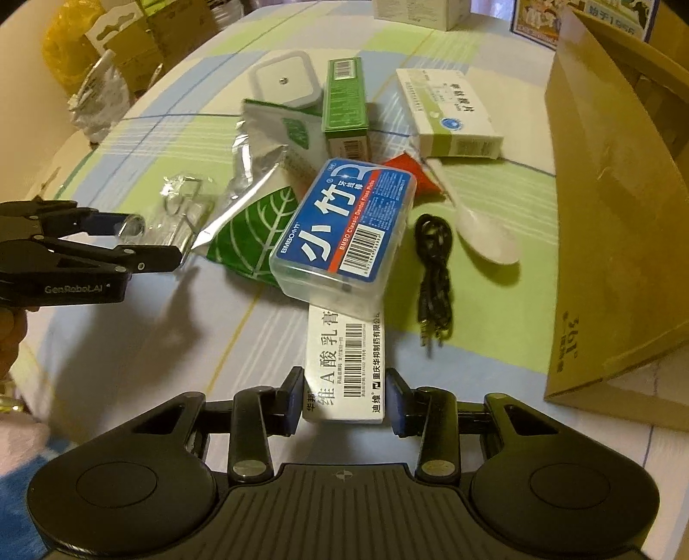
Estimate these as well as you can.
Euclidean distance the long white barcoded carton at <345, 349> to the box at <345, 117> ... 158mm.
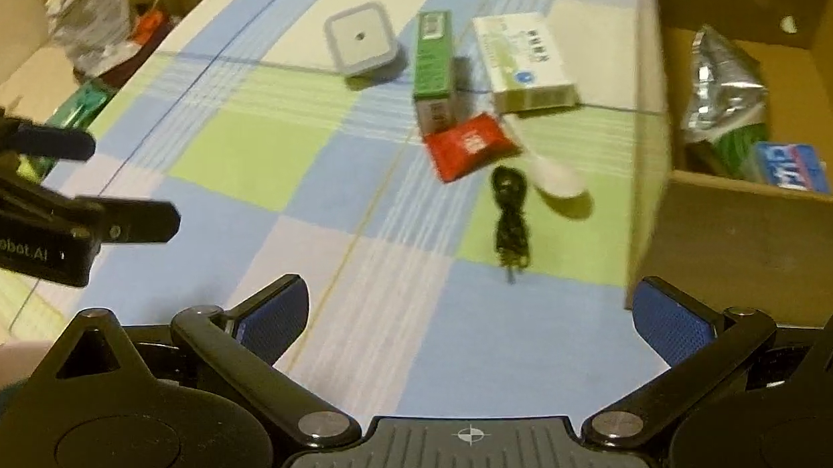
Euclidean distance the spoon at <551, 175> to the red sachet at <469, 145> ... 68mm.
